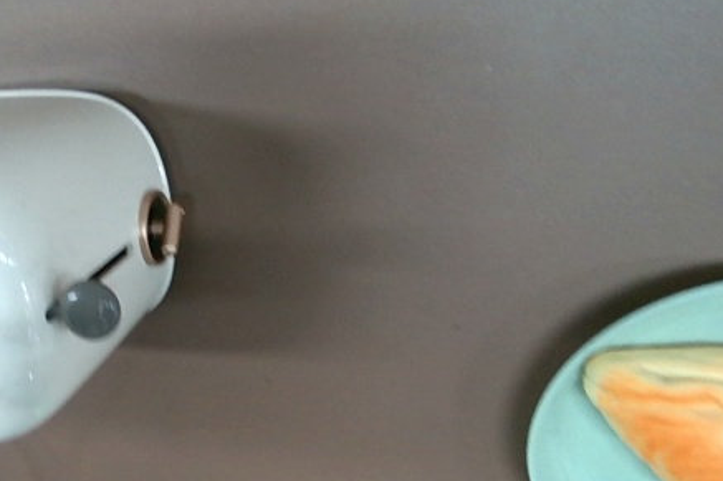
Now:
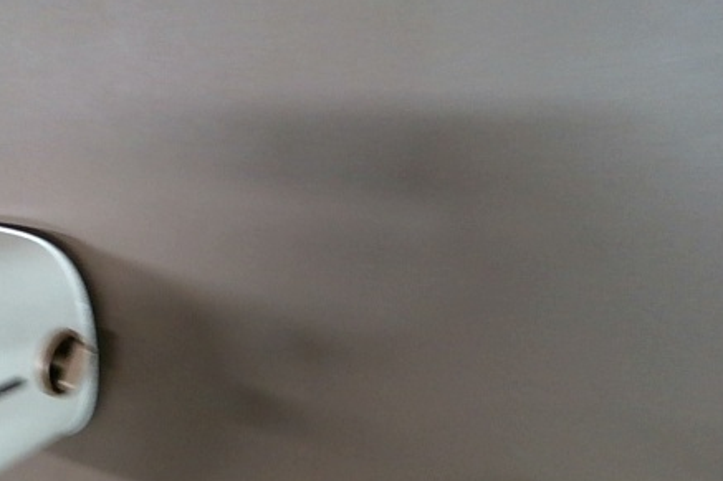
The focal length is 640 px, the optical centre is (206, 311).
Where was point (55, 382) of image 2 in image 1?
[158, 248]
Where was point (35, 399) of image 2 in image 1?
[138, 269]
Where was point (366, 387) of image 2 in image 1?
[487, 199]
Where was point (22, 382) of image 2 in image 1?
[128, 250]
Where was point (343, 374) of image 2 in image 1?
[461, 190]
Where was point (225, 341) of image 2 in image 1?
[325, 178]
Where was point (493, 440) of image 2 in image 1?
[621, 227]
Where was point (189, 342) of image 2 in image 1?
[281, 188]
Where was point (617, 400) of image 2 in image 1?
out of view
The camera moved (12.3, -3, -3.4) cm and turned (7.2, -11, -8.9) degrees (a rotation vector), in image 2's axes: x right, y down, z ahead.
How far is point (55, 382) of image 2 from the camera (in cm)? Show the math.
Same point in image 1: (158, 248)
Lens distortion: small
With the camera's turn undone = (158, 248) rotated by (-7.2, 11, 8.9) degrees = (285, 331)
Shift in x = 285 - 55 = 230 px
Pixels from centre = 285 - 206 = 79 px
Depth = (focal length * move right - pixels from centre * move ahead) / shift = (640 * 12.3 - 79 * (-3.4)) / 230 = (7872 - (-268.6)) / 230 = 8140.6 / 230 = 35.4 cm
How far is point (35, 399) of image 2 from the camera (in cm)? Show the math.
Same point in image 1: (138, 269)
Lens distortion: small
With the camera's turn undone = (138, 269) rotated by (-7.2, 11, 8.9) degrees = (262, 349)
Shift in x = 262 - 35 = 227 px
Pixels from centre = 262 - 206 = 56 px
Depth = (focal length * move right - pixels from centre * move ahead) / shift = (640 * 12.3 - 56 * (-3.4)) / 227 = (7872 - (-190.4)) / 227 = 8062.4 / 227 = 35.5 cm
